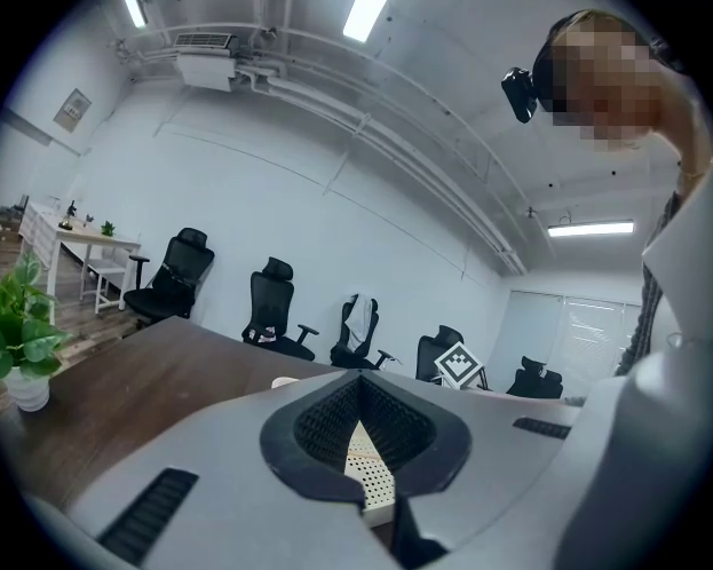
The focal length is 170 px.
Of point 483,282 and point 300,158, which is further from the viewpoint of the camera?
point 483,282

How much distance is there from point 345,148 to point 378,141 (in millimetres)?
565

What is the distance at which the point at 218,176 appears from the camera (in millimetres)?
1431

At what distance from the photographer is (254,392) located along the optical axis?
394mm

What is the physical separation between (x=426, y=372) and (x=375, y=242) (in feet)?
5.043

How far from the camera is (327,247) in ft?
6.279

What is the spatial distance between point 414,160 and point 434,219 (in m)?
1.008

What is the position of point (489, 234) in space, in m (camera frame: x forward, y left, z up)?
(2.237, -2.042, 0.784)

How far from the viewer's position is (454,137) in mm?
1876

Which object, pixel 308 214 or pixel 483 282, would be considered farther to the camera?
pixel 483 282

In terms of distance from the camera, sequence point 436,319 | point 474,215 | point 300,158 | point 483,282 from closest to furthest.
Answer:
point 300,158, point 474,215, point 436,319, point 483,282

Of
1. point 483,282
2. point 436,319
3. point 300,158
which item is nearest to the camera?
point 300,158

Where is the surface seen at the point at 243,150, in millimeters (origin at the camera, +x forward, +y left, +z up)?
(1496, 1313, 1568)

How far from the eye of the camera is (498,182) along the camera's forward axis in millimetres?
2187

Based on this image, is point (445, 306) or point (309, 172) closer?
point (309, 172)

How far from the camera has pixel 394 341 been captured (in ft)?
7.338

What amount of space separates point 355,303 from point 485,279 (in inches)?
109.71

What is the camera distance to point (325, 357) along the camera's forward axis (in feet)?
6.387

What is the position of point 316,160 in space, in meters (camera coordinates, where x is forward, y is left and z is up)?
(1.803, 0.481, 1.503)

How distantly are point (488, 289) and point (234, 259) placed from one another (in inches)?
164.36

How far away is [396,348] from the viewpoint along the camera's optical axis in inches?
88.63

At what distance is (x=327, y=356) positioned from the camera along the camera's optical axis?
1.955 m

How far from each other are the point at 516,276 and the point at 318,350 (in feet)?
12.852
